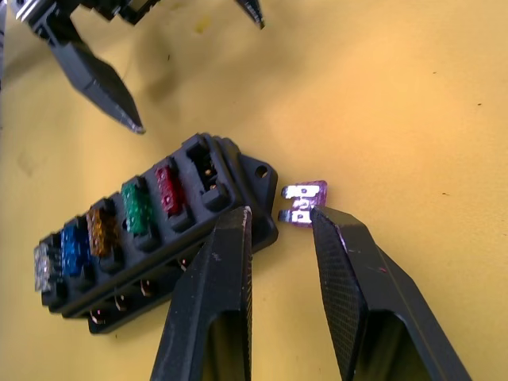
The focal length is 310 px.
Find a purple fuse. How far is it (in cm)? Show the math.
Position in the image: (307, 194)
Endpoints: (299, 225), (305, 183)
Apparent size = sqrt((305 - 299)^2 + (225 - 183)^2) = 42 px
Real size ≈ 1.8 cm
Depth = focal length * real size / apparent size = 310 * 1.8 / 42 = 13.3 cm
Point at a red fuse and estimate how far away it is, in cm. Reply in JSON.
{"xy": [170, 186], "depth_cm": 12.0}
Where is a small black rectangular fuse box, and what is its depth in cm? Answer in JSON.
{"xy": [115, 261], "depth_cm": 12.0}
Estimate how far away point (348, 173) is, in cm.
12.8
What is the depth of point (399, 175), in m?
0.12
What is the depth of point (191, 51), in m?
0.19
